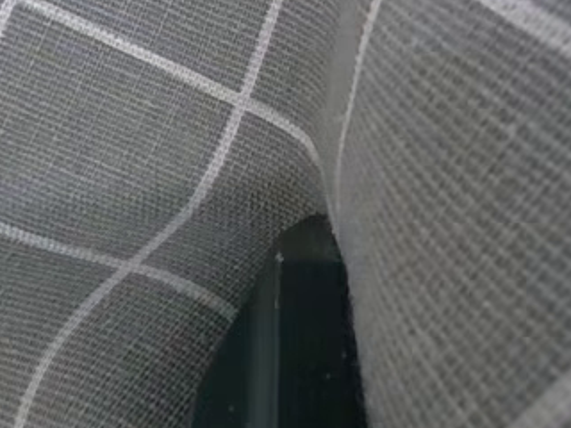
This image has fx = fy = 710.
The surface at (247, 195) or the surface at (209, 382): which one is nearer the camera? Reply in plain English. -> Out of the surface at (247, 195) and the surface at (209, 382), closest to the camera is the surface at (209, 382).
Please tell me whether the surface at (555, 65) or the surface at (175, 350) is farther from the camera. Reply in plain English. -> Between the surface at (175, 350) and the surface at (555, 65), the one that lies farther from the camera is the surface at (175, 350).
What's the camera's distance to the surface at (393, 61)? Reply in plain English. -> The estimated depth of the surface at (393, 61) from the camera is 6.5 centimeters.
